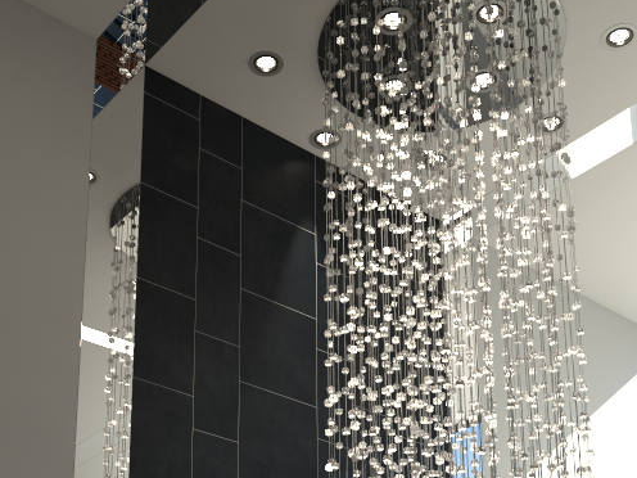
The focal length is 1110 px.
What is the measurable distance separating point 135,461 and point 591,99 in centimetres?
338

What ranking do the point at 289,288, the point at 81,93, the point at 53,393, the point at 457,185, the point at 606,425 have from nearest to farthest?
the point at 53,393, the point at 81,93, the point at 289,288, the point at 457,185, the point at 606,425

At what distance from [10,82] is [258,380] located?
1909mm

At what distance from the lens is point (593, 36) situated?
21.2 feet

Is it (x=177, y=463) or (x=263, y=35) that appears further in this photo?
(x=263, y=35)

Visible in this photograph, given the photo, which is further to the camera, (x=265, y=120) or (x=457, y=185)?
(x=457, y=185)

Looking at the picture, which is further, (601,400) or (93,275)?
(601,400)

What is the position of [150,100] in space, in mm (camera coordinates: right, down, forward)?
(-909, -706, 6481)

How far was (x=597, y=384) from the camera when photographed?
330 inches

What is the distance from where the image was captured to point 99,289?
568 centimetres

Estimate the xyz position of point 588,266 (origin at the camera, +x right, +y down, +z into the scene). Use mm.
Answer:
(1946, 209, 8360)

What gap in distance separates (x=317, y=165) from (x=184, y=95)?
977mm

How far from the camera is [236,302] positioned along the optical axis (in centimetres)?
627

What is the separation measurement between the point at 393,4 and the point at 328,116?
2.08 feet

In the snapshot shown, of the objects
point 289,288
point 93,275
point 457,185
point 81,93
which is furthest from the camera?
point 457,185

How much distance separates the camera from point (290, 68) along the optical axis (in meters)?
6.61

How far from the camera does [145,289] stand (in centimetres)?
588

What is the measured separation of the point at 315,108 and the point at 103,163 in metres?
1.41

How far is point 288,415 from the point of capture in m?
6.16

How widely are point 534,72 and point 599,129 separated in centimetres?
114

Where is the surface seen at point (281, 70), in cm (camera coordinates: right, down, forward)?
(-20, -87, 662)

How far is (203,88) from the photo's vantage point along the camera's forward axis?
6.73 meters

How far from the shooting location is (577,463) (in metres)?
7.82
